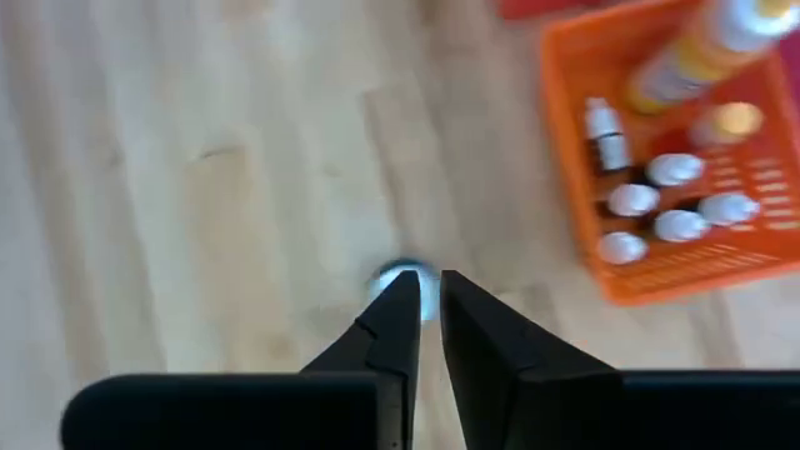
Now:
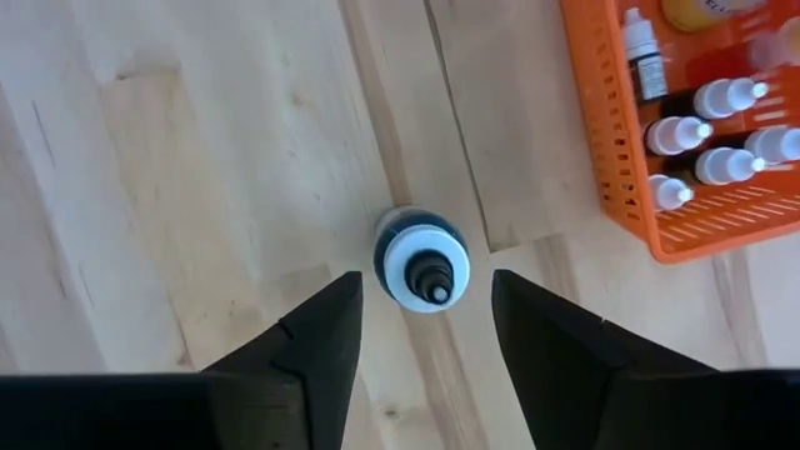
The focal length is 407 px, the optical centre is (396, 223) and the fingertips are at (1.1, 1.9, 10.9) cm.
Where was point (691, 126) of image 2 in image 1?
[638, 193]
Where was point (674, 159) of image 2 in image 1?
[637, 219]
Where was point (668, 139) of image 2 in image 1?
[622, 203]
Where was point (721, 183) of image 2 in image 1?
[678, 240]
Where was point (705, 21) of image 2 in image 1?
[660, 107]
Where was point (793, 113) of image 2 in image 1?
[744, 182]
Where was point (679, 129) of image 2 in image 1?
[630, 195]
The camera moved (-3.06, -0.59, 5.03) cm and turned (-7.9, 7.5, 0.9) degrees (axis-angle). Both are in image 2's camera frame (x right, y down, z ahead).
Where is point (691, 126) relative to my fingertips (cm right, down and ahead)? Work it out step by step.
Same point in image 1: (638, 193)
Lens distortion: small
With the camera's turn undone = (638, 193) rotated by (7.9, -7.5, -0.9) degrees = (574, 136)
Shift in x = 574 - 691 = -117 px
Pixels from centre = 574 - 396 = 178 px
Depth = (focal length · move right - pixels from centre · move ahead) / shift = (407 · (-3.06) - 178 · 5.03) / (-117) = (-1245.42 - 895.34) / (-117) = -2140.76 / (-117) = 18.3 cm
Right of the camera ≈ 13.5 cm
Down from the camera ≈ -4.4 cm
From the fingertips = (right, down, depth) - fingertips = (13.5, -4.4, 18.3) - (1.1, 1.9, 10.9) = (12.4, -6.3, 7.4) cm
Between the fingers? no
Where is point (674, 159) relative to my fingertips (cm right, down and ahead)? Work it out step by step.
Same point in image 1: (637, 219)
Lens distortion: small
With the camera's turn undone = (637, 219) rotated by (7.9, -7.5, -0.9) degrees = (571, 161)
Shift in x = 571 - 674 = -103 px
Pixels from centre = 571 - 396 = 175 px
Depth = (focal length · move right - pixels from centre · move ahead) / shift = (407 · (-3.06) - 175 · 5.03) / (-103) = (-1245.42 - 880.25) / (-103) = -2125.67 / (-103) = 20.6 cm
Right of the camera ≈ 14.2 cm
Down from the camera ≈ -3.3 cm
From the fingertips = (right, down, depth) - fingertips = (14.2, -3.3, 20.6) - (1.1, 1.9, 10.9) = (13.1, -5.2, 9.7) cm
Between the fingers? no
